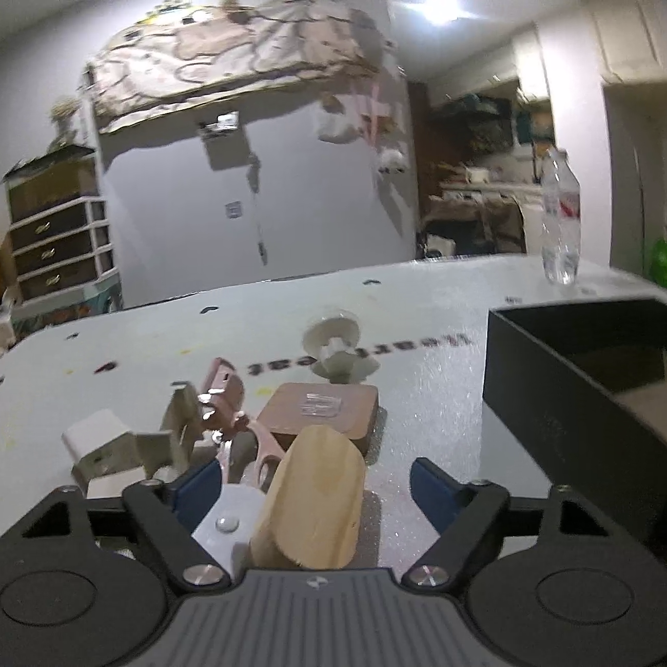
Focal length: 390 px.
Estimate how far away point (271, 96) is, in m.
1.057
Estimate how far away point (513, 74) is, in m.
1.635
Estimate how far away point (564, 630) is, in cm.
3.9
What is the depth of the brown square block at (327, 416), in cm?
26.0
